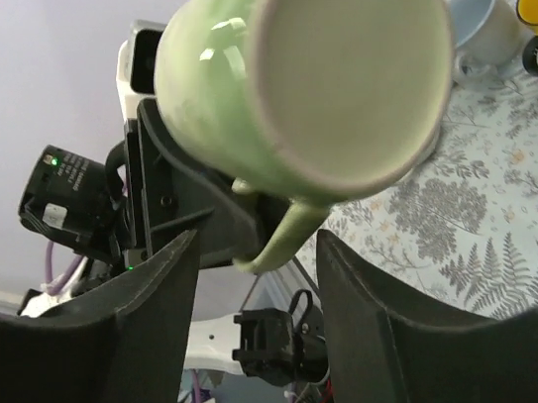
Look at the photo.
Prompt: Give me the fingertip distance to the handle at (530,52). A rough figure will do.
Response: 357 millimetres.

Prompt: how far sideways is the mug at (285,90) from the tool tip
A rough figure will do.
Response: 8 millimetres right.

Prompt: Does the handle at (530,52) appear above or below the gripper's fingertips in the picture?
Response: Above.

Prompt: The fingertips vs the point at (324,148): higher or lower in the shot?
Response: Lower.

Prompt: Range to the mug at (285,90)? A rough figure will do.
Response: 103 millimetres.

